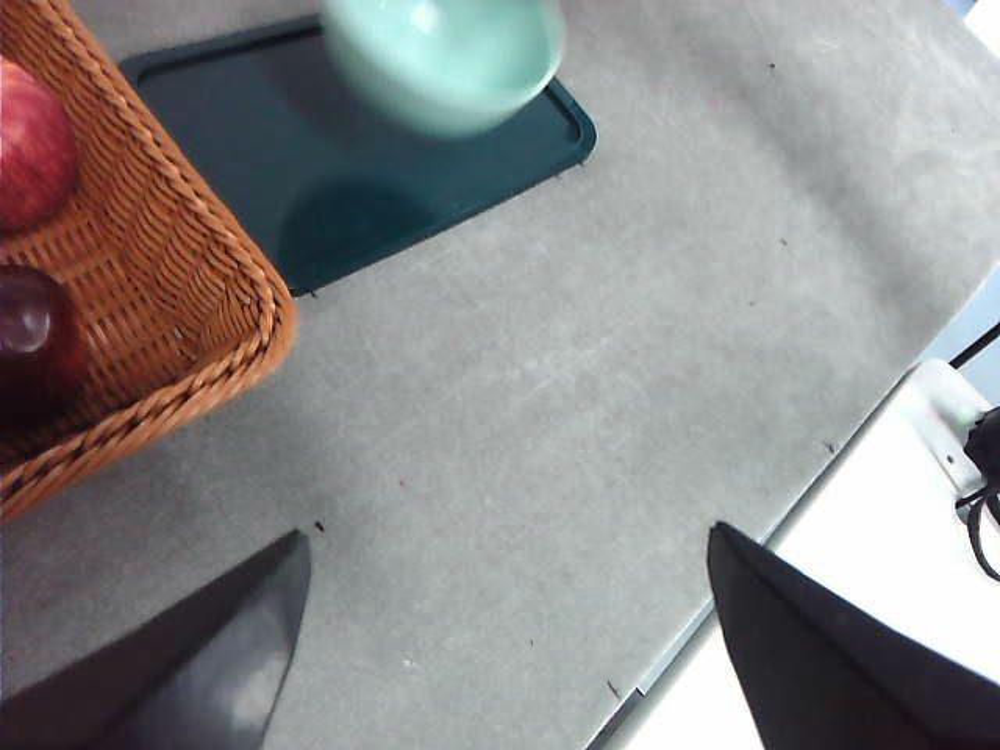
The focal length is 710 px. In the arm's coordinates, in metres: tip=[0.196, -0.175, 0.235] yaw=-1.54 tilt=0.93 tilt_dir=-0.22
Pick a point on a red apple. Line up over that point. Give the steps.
Red apple: at (39, 171)
Where the gripper would land: (360, 696)
Offset right in the image ≈ -0.157 m
Offset up in the image ≈ 0.183 m
Image right, in the arm's axes = (cos(yaw), sin(yaw)) = (cos(-1.54), sin(-1.54)) = (0.031, -1.000)
Image up, in the arm's axes = (-sin(yaw), cos(yaw)) = (1.000, 0.031)
Move = offset right × image right + offset up × image up = -0.157 × (0.031, -1.000) + 0.183 × (1.000, 0.031) = (0.178, 0.163) m
Goal = tip + move = (0.196, -0.175) + (0.178, 0.163) = (0.374, -0.012) m
Distance to move = √(0.178² + 0.163²) = 0.241 m
Lined up already (within 0.02 m)? 0.241 ≥ 0.02, so no
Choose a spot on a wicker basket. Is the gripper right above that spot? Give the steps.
Wicker basket: at (189, 313)
Where the gripper would land: (360, 696)
Offset right in the image ≈ -0.097 m
Offset up in the image ≈ 0.154 m
Image right, in the arm's axes = (cos(yaw), sin(yaw)) = (cos(-1.54), sin(-1.54)) = (0.031, -1.000)
Image up, in the arm's axes = (-sin(yaw), cos(yaw)) = (1.000, 0.031)
Move = offset right × image right + offset up × image up = -0.097 × (0.031, -1.000) + 0.154 × (1.000, 0.031) = (0.151, 0.102) m
Goal = tip + move = (0.196, -0.175) + (0.151, 0.102) = (0.347, -0.073) m
Distance to move = √(0.151² + 0.102²) = 0.182 m
Lined up (within 0.02 m)? 0.182 ≥ 0.02, so no
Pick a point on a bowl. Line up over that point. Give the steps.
Bowl: at (449, 66)
Where the gripper would land: (360, 696)
Offset right in the image ≈ 0.010 m
Offset up in the image ≈ 0.337 m
Image right, in the arm's axes = (cos(yaw), sin(yaw)) = (cos(-1.54), sin(-1.54)) = (0.031, -1.000)
Image up, in the arm's axes = (-sin(yaw), cos(yaw)) = (1.000, 0.031)
Move = offset right × image right + offset up × image up = 0.010 × (0.031, -1.000) + 0.337 × (1.000, 0.031) = (0.337, 0.000) m
Goal = tip + move = (0.196, -0.175) + (0.337, 0.000) = (0.533, -0.175) m
Distance to move = √(0.337² + 0.000²) = 0.337 m
Lined up already (within 0.02 m)? 0.337 ≥ 0.02, so no
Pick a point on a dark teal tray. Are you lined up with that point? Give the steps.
Dark teal tray: at (335, 188)
Where the gripper would land: (360, 696)
Offset right in the image ≈ -0.043 m
Offset up in the image ≈ 0.260 m
Image right, in the arm's axes = (cos(yaw), sin(yaw)) = (cos(-1.54), sin(-1.54)) = (0.031, -1.000)
Image up, in the arm's axes = (-sin(yaw), cos(yaw)) = (1.000, 0.031)
Move = offset right × image right + offset up × image up = -0.043 × (0.031, -1.000) + 0.260 × (1.000, 0.031) = (0.259, 0.051) m
Goal = tip + move = (0.196, -0.175) + (0.259, 0.051) = (0.455, -0.124) m
Distance to move = √(0.259² + 0.051²) = 0.264 m
Lined up (within 0.02 m)? 0.264 ≥ 0.02, so no
